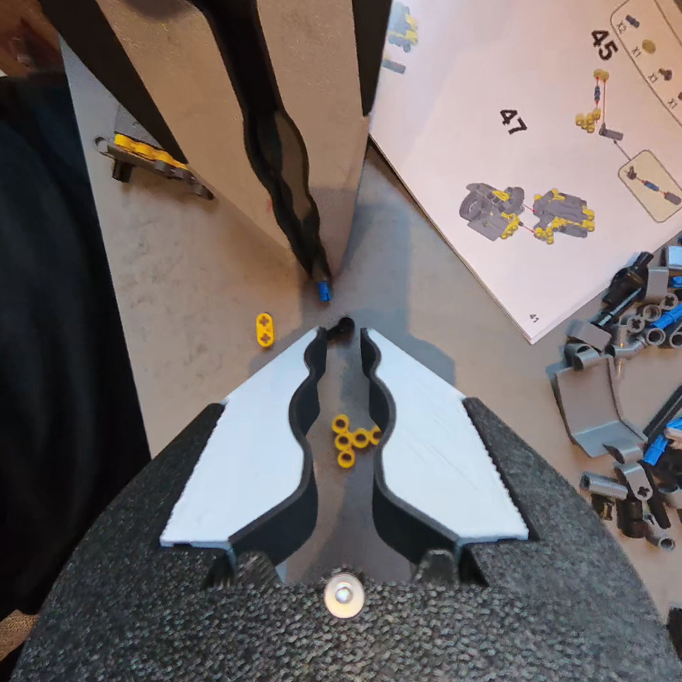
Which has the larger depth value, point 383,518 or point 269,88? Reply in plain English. Point 269,88, it's more distant.
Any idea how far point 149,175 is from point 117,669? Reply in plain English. Roughly 19.2cm in a straight line.
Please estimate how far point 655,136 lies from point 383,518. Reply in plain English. I get 19.5cm.
